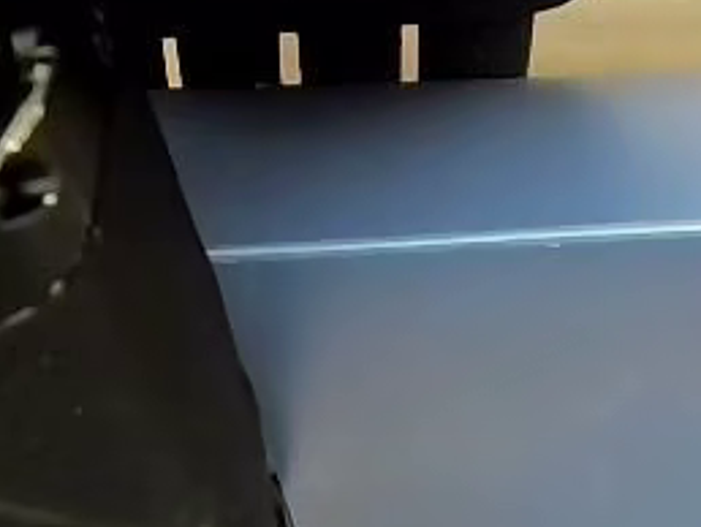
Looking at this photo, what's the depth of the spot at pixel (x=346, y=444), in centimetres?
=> 11 centimeters
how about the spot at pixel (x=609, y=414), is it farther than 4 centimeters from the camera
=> Yes
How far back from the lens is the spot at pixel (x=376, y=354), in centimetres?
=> 10 centimeters
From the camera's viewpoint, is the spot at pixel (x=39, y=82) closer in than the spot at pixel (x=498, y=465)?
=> Yes
